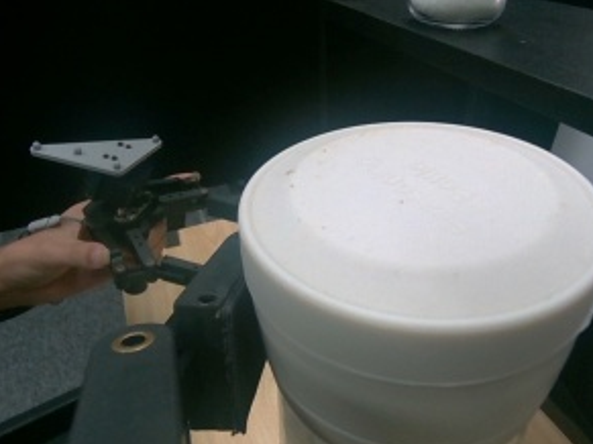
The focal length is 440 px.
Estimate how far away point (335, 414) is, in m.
0.06
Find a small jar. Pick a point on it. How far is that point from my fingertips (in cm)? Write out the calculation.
Where the fingertips would meet: pixel (397, 249), depth ~ 11.2 cm
Small jar: pixel (453, 5), depth ~ 28.4 cm
Forward = object depth - fingertip depth = 28.4 - 11.2 = 17.2 cm
Right of the fingertips ~ 5.0 cm
Down from the fingertips ~ -14.7 cm
Distance = sqrt(forward**2 + right**2 + down**2) = sqrt(17.2**2 + 5.0**2 + (-14.7)**2) = 23.2 cm
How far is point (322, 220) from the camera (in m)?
0.06
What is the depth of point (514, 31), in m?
0.30
